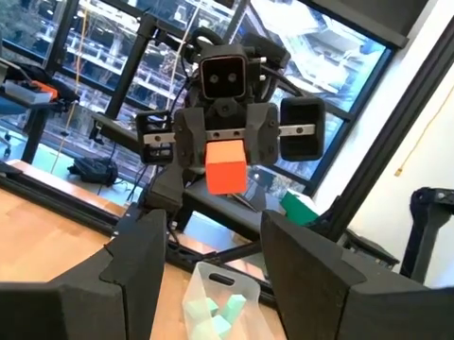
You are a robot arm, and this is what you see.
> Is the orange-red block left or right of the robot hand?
right
